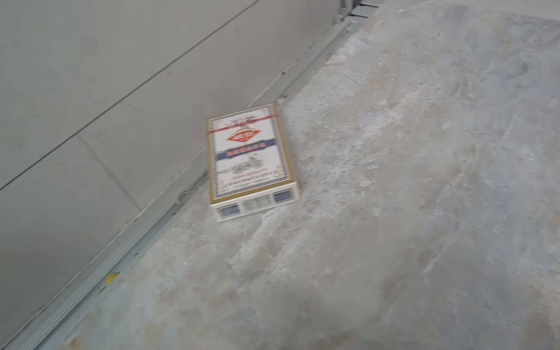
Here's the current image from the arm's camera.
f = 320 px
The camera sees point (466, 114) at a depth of 0.240 meters.
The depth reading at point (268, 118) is 0.254 meters.
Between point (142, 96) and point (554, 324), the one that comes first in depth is point (554, 324).
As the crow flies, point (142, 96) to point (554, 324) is 0.301 meters.
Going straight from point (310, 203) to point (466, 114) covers 0.143 meters.
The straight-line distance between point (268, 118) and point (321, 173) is 0.060 meters.
